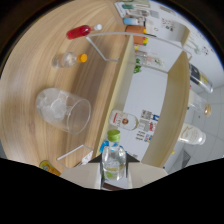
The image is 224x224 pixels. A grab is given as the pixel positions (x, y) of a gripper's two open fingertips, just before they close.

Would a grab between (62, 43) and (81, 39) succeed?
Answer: No

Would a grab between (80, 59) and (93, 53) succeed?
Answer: No

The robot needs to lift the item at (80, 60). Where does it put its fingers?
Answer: [[74, 50], [74, 66]]

